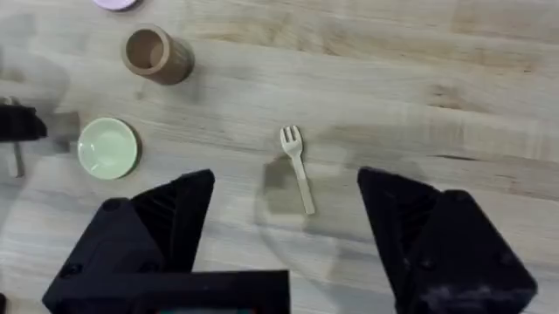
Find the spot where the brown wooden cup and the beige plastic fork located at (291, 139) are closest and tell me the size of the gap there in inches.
5.3
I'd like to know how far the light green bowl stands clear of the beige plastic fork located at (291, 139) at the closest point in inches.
7.2
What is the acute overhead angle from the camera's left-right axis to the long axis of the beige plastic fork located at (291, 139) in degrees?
70
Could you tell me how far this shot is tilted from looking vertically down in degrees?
5
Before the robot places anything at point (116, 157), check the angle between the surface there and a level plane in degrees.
6
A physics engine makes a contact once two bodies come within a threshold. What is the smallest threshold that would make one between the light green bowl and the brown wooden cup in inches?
2.8
